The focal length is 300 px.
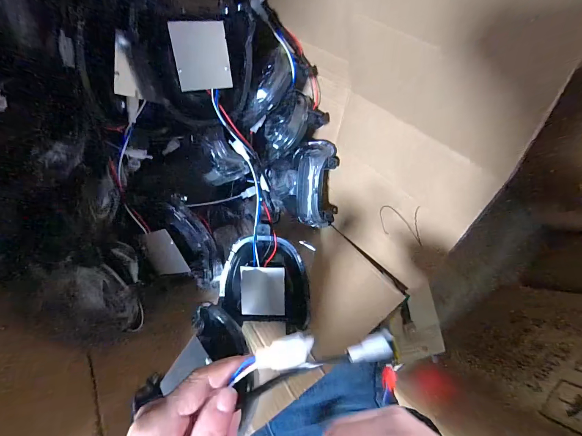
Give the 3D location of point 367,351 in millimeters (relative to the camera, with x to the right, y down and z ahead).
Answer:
(57, 100, 224)

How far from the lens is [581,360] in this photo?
500mm

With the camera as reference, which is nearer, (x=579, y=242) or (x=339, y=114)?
(x=339, y=114)

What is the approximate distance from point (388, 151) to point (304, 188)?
0.136 metres

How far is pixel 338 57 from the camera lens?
38.2cm

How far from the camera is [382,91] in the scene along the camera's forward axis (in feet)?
1.155

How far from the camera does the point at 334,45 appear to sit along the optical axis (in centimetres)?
37.5

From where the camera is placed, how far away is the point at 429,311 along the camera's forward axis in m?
0.666

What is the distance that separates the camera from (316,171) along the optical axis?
44.2 centimetres

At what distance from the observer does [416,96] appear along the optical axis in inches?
12.46

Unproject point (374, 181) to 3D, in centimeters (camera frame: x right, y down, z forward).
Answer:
(11.5, -5.1, 41.1)

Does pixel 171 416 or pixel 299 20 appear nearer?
pixel 171 416

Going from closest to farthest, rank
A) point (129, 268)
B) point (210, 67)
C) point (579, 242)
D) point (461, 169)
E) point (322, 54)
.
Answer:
point (461, 169) < point (210, 67) < point (322, 54) < point (129, 268) < point (579, 242)

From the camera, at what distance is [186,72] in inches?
13.75

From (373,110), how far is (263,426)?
426 mm

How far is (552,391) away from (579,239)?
0.996 ft

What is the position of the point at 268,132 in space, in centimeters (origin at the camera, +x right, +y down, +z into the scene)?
(-3.3, -12.9, 45.1)

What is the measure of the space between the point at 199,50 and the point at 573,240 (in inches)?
29.88

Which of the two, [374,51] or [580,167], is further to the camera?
[580,167]

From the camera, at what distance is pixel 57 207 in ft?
1.231

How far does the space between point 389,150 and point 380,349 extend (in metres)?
0.246

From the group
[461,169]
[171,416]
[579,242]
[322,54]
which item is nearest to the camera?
[171,416]

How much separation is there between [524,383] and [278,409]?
435 mm
